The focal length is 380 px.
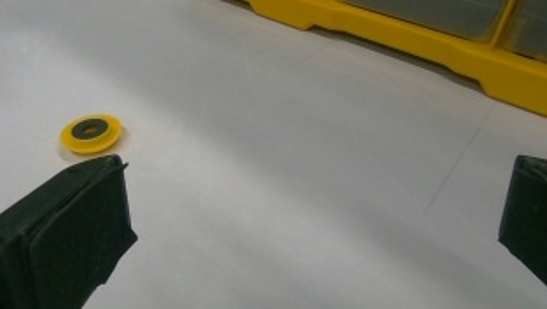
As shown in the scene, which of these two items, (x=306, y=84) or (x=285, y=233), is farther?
(x=306, y=84)

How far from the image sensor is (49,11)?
315 mm

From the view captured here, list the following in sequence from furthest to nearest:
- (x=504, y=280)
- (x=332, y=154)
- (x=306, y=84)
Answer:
(x=306, y=84), (x=332, y=154), (x=504, y=280)

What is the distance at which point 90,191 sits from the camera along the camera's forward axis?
2.95 inches

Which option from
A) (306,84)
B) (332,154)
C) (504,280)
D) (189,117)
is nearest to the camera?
(504,280)

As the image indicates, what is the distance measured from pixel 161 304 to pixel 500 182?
0.533 feet

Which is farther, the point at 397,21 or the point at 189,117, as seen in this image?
the point at 397,21

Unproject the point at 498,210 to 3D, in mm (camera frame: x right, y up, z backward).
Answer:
(103, -25, -169)

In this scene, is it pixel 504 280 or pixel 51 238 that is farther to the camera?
pixel 504 280

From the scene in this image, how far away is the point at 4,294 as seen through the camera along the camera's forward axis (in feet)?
0.19

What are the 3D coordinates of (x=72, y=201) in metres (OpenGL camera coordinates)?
(-0.037, -0.009, -0.070)

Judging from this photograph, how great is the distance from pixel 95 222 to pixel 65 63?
0.22 metres

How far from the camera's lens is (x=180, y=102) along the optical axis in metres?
0.23

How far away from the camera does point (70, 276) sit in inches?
2.73

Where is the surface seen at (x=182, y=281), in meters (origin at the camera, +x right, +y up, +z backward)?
(-0.034, -0.048, -0.141)

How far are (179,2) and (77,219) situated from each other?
0.31 metres

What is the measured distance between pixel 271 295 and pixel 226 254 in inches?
0.99

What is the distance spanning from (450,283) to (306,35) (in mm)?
211

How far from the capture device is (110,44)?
0.903 ft

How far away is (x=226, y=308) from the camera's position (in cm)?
13.4

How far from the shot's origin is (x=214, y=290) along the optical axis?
13.9cm

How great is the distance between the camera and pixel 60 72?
24.6cm

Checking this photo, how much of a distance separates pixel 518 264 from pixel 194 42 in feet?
0.79
